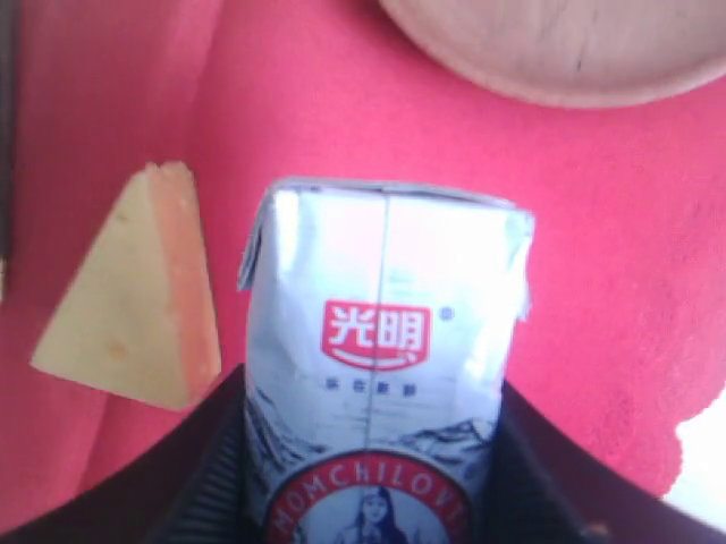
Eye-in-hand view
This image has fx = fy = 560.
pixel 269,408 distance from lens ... 9 cm
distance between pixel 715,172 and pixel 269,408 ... 16 cm
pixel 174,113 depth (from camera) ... 18 cm
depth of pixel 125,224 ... 16 cm
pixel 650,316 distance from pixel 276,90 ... 14 cm
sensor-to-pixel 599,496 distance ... 7 cm
